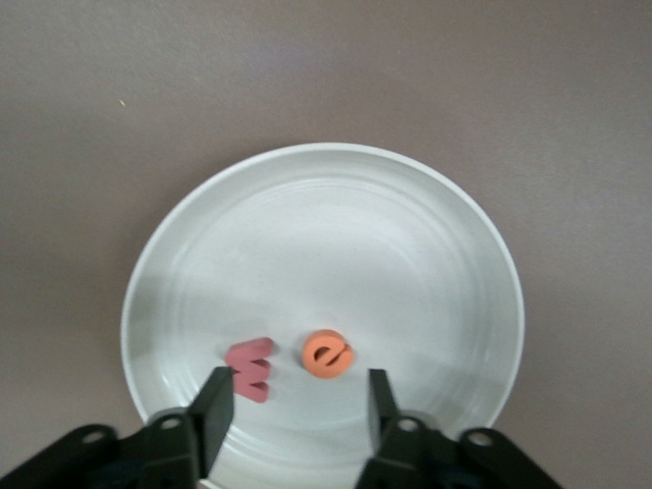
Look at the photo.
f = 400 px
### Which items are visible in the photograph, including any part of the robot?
Plate, two toy letters, black gripper jaws, brownish-grey surface

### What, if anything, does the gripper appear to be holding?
The gripper's jaws are open and do not appear to be holding anything.

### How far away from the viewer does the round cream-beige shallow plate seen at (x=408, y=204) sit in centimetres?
19.4cm

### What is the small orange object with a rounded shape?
A letter "e"

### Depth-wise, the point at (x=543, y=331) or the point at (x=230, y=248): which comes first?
the point at (x=230, y=248)

